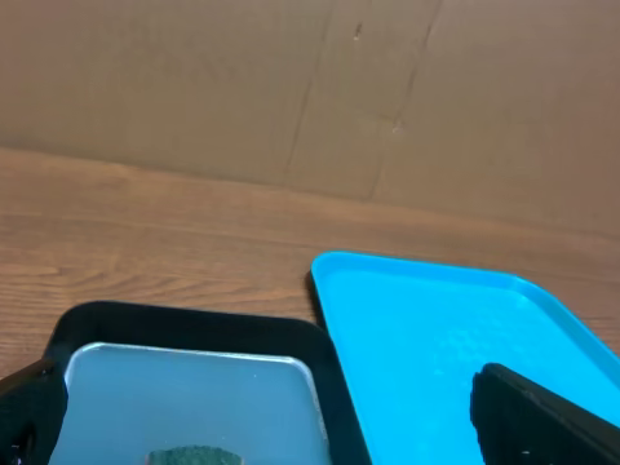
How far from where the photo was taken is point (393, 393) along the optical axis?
1.098ft

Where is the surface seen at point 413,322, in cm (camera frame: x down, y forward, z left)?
(8.8, 42.3, -10.1)

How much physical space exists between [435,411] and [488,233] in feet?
1.417

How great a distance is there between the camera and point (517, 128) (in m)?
0.685

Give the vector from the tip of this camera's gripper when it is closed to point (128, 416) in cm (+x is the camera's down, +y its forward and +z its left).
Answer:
(8.0, 15.3, 10.2)

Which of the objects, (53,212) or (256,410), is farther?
(53,212)

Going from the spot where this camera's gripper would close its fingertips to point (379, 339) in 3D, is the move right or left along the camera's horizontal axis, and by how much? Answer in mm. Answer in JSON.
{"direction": "right", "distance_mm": 71}

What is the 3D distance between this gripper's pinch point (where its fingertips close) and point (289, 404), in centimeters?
21.5

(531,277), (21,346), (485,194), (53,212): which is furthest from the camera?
(485,194)

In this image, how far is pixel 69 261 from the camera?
1.189ft

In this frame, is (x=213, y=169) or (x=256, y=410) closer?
(x=256, y=410)

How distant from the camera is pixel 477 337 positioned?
43.1cm

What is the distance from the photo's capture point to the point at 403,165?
2.205 feet

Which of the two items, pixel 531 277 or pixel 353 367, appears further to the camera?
pixel 531 277

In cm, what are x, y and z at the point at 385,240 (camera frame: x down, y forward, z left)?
(1.1, 57.3, -9.9)

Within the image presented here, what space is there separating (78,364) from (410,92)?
1.780ft

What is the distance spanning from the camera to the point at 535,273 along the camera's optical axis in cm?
60.8

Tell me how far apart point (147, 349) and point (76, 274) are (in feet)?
0.374

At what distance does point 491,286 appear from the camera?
52.7 cm

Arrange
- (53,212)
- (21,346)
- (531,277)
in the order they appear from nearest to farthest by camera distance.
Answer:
(21,346) < (53,212) < (531,277)

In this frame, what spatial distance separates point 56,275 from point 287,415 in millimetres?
228

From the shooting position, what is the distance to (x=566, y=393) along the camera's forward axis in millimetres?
394

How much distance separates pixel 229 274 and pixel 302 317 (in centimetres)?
8.5

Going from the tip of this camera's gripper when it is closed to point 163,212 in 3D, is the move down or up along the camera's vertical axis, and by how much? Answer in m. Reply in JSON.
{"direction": "up", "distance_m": 0.058}

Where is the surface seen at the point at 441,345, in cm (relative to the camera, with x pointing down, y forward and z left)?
(10.6, 40.4, -12.1)

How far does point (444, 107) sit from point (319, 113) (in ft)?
0.623

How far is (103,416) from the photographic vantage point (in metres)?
0.243
